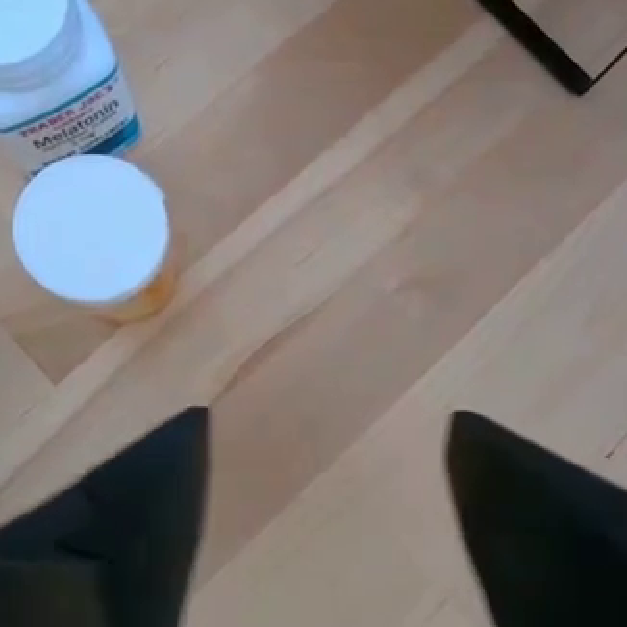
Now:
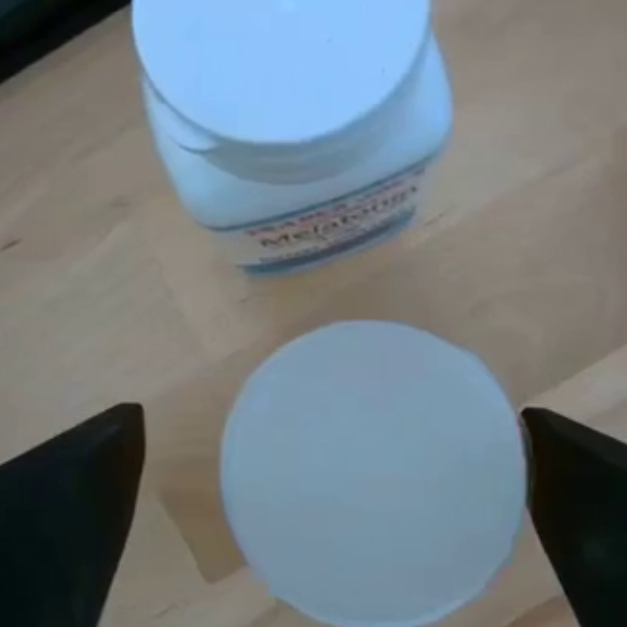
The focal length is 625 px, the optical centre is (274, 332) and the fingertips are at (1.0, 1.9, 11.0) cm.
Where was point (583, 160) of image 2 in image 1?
[239, 85]
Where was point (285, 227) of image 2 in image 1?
[43, 129]
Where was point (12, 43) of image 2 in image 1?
out of view
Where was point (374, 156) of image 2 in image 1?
[70, 71]
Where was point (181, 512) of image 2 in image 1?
[29, 345]
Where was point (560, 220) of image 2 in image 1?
[231, 122]
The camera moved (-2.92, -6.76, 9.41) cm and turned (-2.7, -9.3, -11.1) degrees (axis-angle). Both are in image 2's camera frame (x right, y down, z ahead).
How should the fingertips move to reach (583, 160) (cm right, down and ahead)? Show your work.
In image 1: (239, 85)
Lens distortion: small
Without the rotation = (239, 85) rotated by (2.7, 9.3, 11.1) degrees = (393, 55)
Parallax in x = 393 − 583 = -190 px
Pixels from centre = 393 − 274 = 119 px
Depth = (focal length × move right − pixels from centre × move ahead) ÷ parallax = (625 × (-2.92) − 119 × 9.41) ÷ (-190) = (-1825 − 1119.79) ÷ (-190) = -2944.79 ÷ (-190) = 15.5 cm
Right of the camera = (x − centre x) × depth ÷ focal length = (583 − 274) × 15.5 ÷ 625 = 7.7 cm
Down from the camera = (y − centre y) × depth ÷ focal length = (160 − 332) × 15.5 ÷ 625 = -4.3 cm
From the fingertips = (right, down, depth) − fingertips = (7.7, -4.3, 15.5) − (1.0, 1.9, 11.0) = (6.7, -6.2, 4.5) cm
Would the fingertips close on that exact spot? no
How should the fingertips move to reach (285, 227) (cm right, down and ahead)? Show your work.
In image 1: (43, 129)
Lens distortion: small
Without the rotation = (43, 129) rotated by (2.7, 9.3, 11.1) degrees = (194, 74)
Parallax in y = 74 − 227 = -153 px
Pixels from centre = 74 − 332 = -258 px
Depth = (focal length × move down − pixels from centre × move ahead) ÷ parallax = (625 × (-6.76) − (-258) × 9.41) ÷ (-153) = (-4225 − (-2427.78)) ÷ (-153) = -1797.22 ÷ (-153) = 11.7 cm
Right of the camera = (x − centre x) × depth ÷ focal length = (285 − 274) × 11.7 ÷ 625 = 0.2 cm
Down from the camera = (y − centre y) × depth ÷ focal length = (227 − 332) × 11.7 ÷ 625 = -2.0 cm
From the fingertips = (right, down, depth) − fingertips = (0.2, -2.0, 11.7) − (1.0, 1.9, 11.0) = (-0.8, -3.9, 0.7) cm
Would the fingertips close on that exact spot? no
